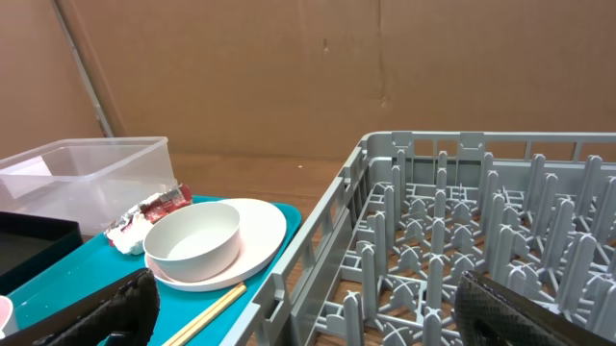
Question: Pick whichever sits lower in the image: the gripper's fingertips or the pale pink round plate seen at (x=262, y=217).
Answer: The gripper's fingertips.

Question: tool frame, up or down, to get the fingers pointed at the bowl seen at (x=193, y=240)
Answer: Down.

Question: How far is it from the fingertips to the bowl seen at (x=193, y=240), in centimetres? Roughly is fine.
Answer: Around 38 cm.

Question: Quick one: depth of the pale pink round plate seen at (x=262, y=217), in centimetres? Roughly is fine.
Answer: Around 46 cm.

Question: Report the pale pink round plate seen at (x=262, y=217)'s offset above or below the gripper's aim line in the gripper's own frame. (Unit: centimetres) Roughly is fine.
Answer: Down by 18 cm.

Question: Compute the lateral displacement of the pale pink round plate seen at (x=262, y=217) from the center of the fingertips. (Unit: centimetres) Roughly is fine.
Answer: Left by 6 cm.

